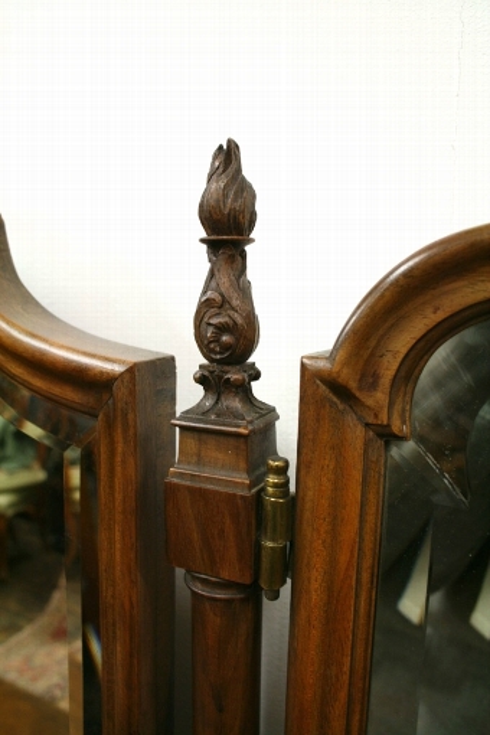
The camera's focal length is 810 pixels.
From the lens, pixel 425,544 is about 0.351 meters away.
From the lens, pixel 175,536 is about 0.387 meters away.
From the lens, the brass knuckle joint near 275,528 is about 0.369 meters away.
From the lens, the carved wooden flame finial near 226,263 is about 0.369 meters away.
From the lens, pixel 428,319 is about 0.332 meters away.
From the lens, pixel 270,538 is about 0.371 meters away.
